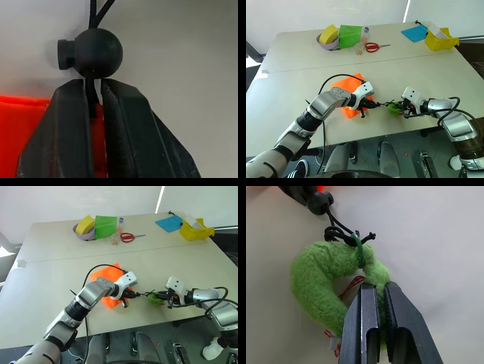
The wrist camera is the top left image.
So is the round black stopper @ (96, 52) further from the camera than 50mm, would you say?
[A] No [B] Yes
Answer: [B]
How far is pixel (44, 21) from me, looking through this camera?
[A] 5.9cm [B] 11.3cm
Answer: [B]
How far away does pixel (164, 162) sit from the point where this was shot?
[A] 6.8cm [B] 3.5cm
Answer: [A]
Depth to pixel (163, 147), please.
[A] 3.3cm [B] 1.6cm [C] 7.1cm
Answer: [C]
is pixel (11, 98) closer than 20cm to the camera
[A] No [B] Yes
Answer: [B]
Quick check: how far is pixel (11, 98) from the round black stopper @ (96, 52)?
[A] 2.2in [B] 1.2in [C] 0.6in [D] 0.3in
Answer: [B]
